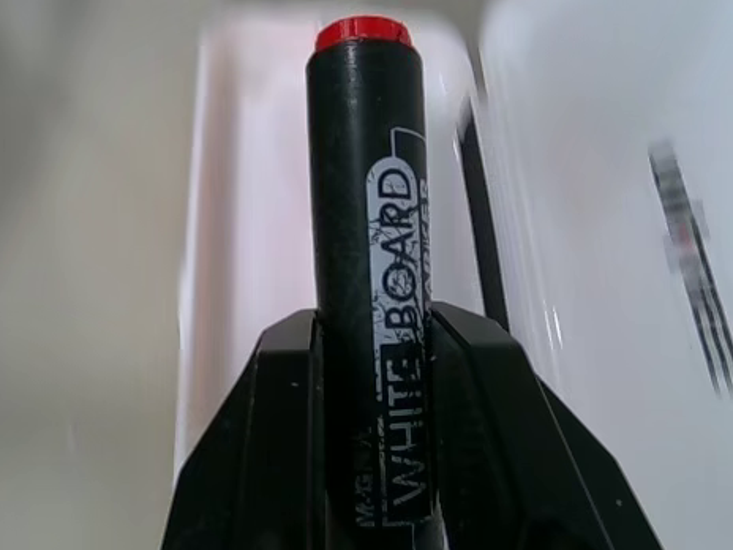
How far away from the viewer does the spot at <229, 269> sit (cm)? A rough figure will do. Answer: 19 cm
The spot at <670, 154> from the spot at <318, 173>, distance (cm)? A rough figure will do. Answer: 10 cm
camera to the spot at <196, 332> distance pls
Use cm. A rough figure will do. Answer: 19 cm
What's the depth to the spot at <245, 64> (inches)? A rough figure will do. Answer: 9 in
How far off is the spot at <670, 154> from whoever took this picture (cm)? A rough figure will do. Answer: 15 cm
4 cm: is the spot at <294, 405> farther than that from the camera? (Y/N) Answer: Y
